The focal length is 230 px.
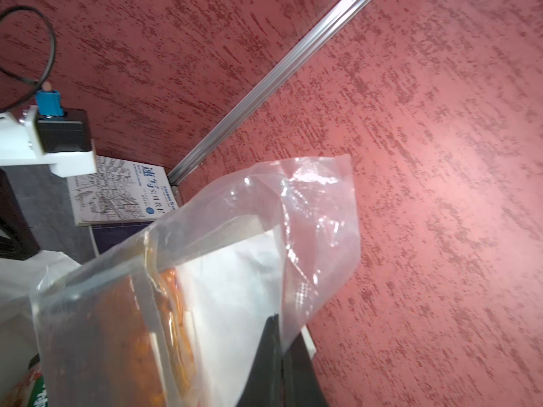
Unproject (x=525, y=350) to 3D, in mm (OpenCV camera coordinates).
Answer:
(384, 208, 335)

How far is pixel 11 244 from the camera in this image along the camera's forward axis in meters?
0.215

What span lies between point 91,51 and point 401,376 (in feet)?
2.668

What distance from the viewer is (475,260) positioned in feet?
1.225

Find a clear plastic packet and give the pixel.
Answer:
(204,282)

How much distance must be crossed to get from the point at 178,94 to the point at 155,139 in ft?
0.529

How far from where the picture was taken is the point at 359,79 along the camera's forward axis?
51.0 centimetres

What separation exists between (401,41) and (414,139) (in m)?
0.203

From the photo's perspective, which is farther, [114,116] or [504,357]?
[114,116]

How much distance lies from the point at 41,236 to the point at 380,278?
0.674m

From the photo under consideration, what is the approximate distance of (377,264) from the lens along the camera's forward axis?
458 mm

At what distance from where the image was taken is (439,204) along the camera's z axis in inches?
16.01

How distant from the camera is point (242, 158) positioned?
0.689 meters

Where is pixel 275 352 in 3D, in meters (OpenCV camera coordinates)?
(0.001, 0.045, 0.074)

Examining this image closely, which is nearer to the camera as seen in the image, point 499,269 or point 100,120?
point 499,269

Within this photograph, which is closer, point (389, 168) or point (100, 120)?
point (389, 168)

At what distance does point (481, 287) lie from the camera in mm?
367

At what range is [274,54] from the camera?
22.82 inches
